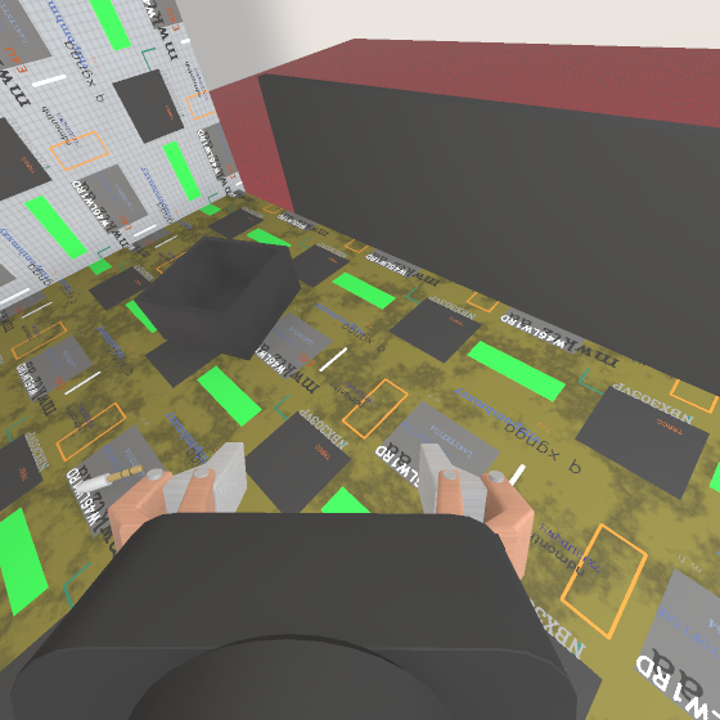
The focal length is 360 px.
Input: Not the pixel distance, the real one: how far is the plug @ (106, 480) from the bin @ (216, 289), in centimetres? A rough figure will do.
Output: 27 centimetres
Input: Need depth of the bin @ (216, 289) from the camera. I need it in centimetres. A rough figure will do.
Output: 49 centimetres
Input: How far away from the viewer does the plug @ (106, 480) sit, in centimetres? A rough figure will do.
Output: 32 centimetres
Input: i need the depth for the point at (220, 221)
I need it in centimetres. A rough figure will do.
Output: 62 centimetres
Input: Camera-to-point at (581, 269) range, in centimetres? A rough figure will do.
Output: 45 centimetres
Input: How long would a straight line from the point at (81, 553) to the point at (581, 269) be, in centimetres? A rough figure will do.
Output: 59 centimetres
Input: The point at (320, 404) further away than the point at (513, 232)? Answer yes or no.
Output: No
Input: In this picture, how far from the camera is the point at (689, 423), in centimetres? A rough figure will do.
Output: 30 centimetres
